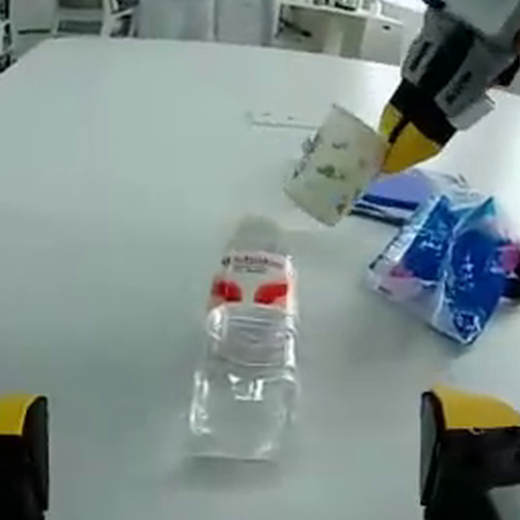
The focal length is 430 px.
**After mirroring the image left-to-right, would the blue tissue pack sit to the right or left of the plastic bottle at 246,378?**
left

**Rotate this image 180 degrees: would the blue tissue pack then appear higher than the plastic bottle at 246,378?**
no

**If you ran a tape measure from the lens to each object, which of the plastic bottle at 246,378 or the cream paper cup would give the larger reading?**
the cream paper cup

**To get the plastic bottle at 246,378 sharp after focusing on the cream paper cup, would the focus have to move farther out?**
no

**To tow the blue tissue pack farther from the cream paper cup, which way should the robot drag it, right or left?**
right

**If something is placed just right of the plastic bottle at 246,378 in the picture, is it on the side of the plastic bottle at 246,378 that faces the cream paper cup?**
yes

